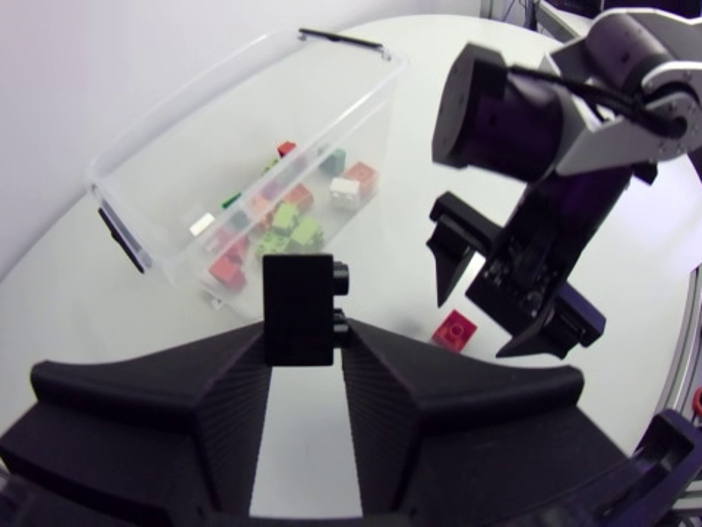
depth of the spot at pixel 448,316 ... 31 centimeters
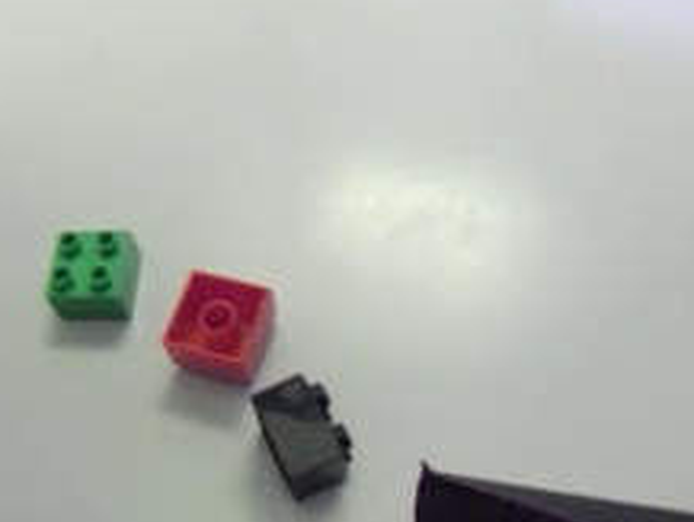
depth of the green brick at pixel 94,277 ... 27 centimeters
